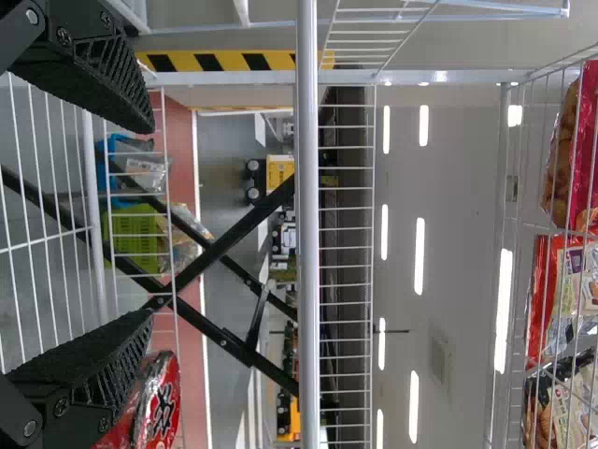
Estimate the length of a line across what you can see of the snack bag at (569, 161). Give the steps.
Physical span ≈ 13.7 cm
Opposite edges: (569, 87), (569, 228)
Span in the image = 228 − 87 = 141 px
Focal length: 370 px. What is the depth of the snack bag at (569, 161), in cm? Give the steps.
Depth = focal length × physical span ÷ span in the image = 370 × 13.7 ÷ 141 = 36.0 cm
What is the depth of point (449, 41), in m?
1.416
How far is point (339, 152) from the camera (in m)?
0.463
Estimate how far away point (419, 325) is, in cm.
51.2
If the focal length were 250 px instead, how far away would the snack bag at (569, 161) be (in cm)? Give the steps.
Depth = focal length × physical span ÷ span in the image = 250 × 13.7 ÷ 141 = 24.3 cm
